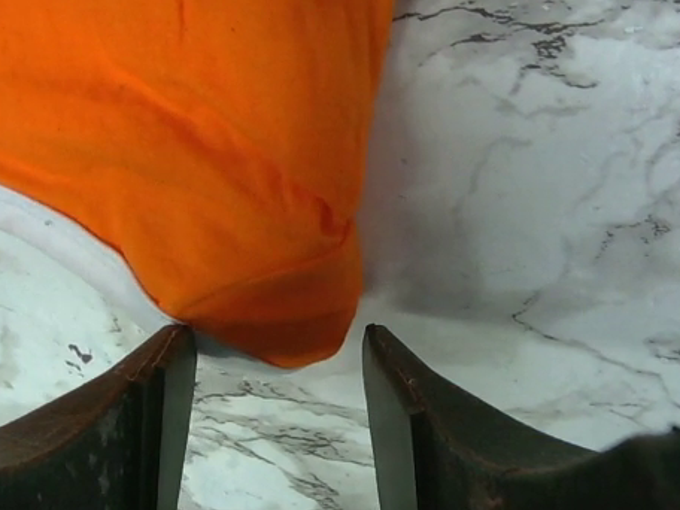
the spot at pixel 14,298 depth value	20.5 cm.
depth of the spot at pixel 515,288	14.9 cm.
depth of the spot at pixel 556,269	14.3 cm.
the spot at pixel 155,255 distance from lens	13.9 cm.
